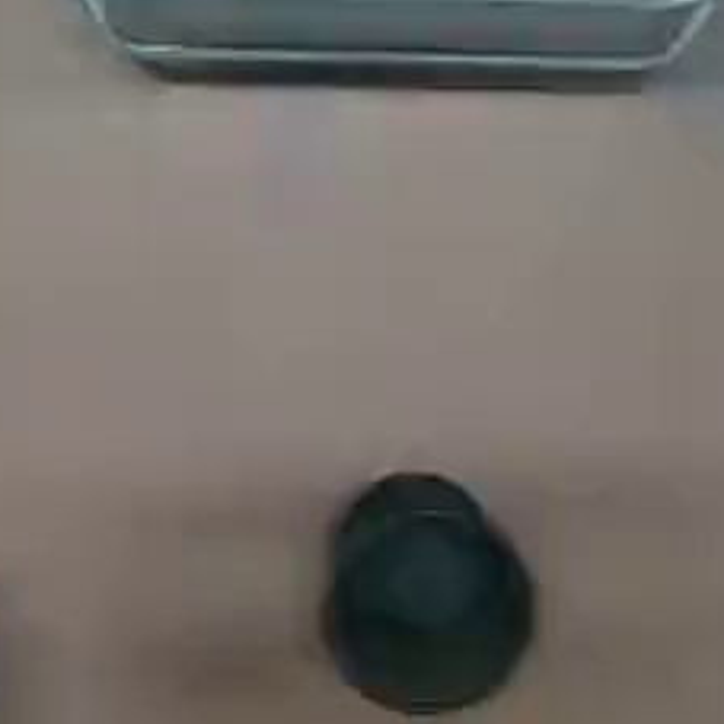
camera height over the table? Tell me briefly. The camera is at 23.2 in.
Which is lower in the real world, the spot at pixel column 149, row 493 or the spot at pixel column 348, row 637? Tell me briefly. The spot at pixel column 149, row 493 is lower.
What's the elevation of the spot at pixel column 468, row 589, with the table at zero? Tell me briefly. Its height is 4.1 in.
